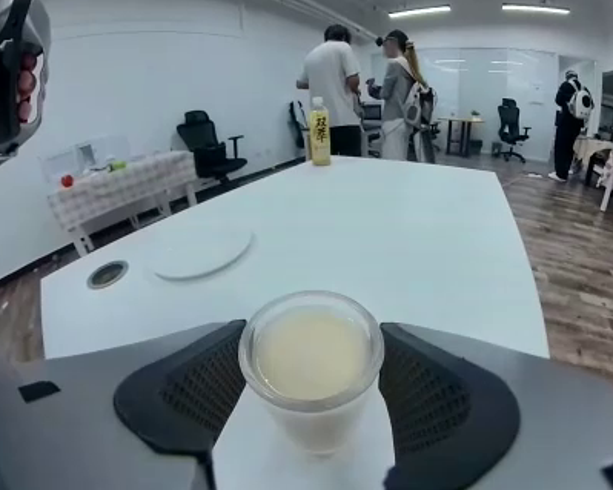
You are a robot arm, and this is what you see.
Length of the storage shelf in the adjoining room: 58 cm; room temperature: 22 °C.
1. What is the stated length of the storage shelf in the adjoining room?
The stated length of the storage shelf is 58 cm.
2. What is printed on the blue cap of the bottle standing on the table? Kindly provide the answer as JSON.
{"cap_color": "white", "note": "The cap of the bottle is white, not blue, and no print on it can be made out."}
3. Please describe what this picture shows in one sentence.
A gripper holds a cup of pale liquid above a white table with a plate and a yellow bottle on it, while several people stand in the office-like room beyond.
4. Of the two, pixel (165, 106) and pixel (463, 289), which is closest to the camera?
Pixel (463, 289).
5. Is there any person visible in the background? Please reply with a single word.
Yes
